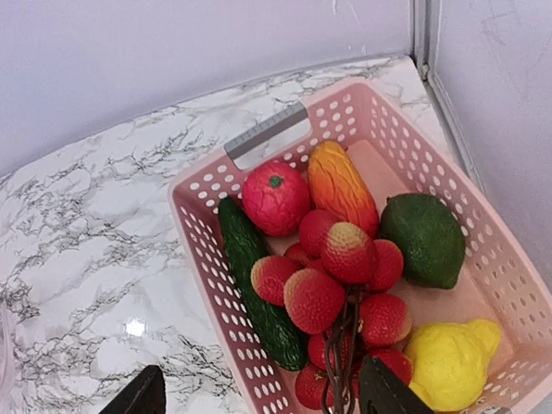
**Is a small leftward camera yaw a good way to centre the green fruit at pixel column 418, row 222?**
no

**If we want the green fruit at pixel column 418, row 222 and the dark green cucumber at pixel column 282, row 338 less likely to touch, which way should the dark green cucumber be nudged sideways in the picture, left or right?**
left

**If a horizontal line swept down the image from its top edge, which would it touch first, the dark green cucumber or the green fruit at pixel column 418, row 222?**
the green fruit

**To centre the pink basket at pixel column 500, row 287 in a zoomed-in view, which direction should the image itself be dragged, left or right?**
left

**Which way should the pink basket at pixel column 500, row 287 slide to get closer to the centre of the photo, left or right?**
left

